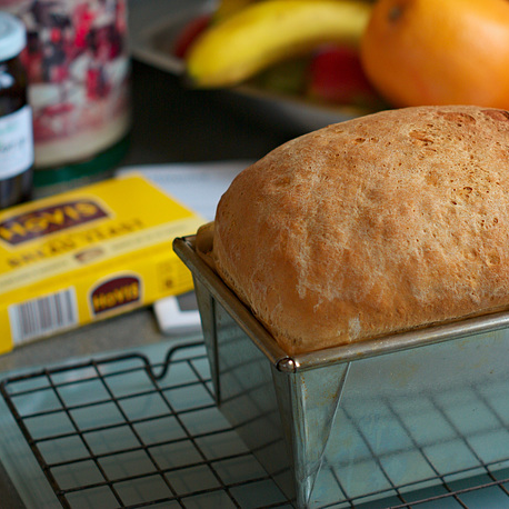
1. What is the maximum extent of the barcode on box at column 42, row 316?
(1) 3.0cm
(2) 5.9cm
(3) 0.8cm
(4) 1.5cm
(1) 3.0cm
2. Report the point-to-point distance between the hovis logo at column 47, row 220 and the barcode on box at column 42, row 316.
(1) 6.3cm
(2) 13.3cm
(1) 6.3cm
